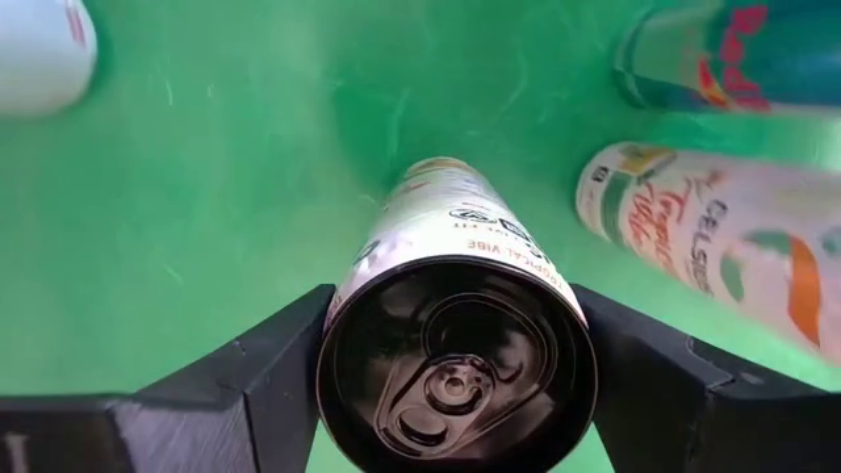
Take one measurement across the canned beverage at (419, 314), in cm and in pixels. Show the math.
True span ≈ 4.7 cm
Edges: (329, 314), (581, 314)
Span in the image = 581 - 329 = 252 px
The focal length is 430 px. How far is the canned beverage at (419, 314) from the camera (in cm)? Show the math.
Distance from the camera = focal length * true span / span in the image = 430 * 4.7 / 252 = 8.0 cm
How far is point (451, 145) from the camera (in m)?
0.23
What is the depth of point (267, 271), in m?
0.24
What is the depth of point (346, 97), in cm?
21.7
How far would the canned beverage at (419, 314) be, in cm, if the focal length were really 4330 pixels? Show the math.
Distance from the camera = focal length * true span / span in the image = 4330 * 4.7 / 252 = 80.8 cm
